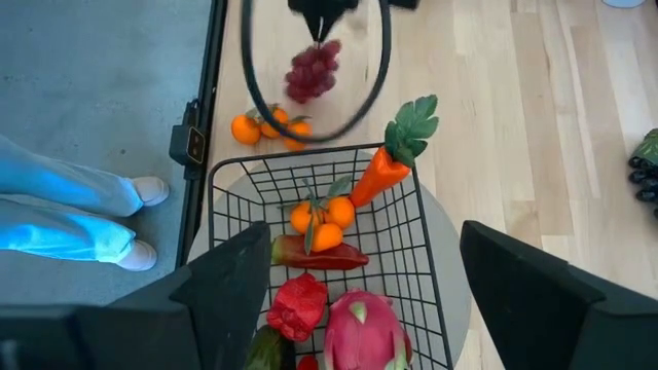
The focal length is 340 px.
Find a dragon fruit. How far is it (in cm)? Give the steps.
Position in the image: (359, 329)
Edges: (326, 329), (403, 329)
Size in the image = 403 - 326 = 77 px
Real size ≈ 8.3 cm
Distance from the camera = focal length · real size / size in the image = 340 · 8.3 / 77 = 36.6 cm
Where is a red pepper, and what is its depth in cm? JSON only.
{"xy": [320, 255], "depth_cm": 42.2}
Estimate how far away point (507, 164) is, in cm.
48.7
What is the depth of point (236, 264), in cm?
8.0
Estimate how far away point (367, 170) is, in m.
0.38
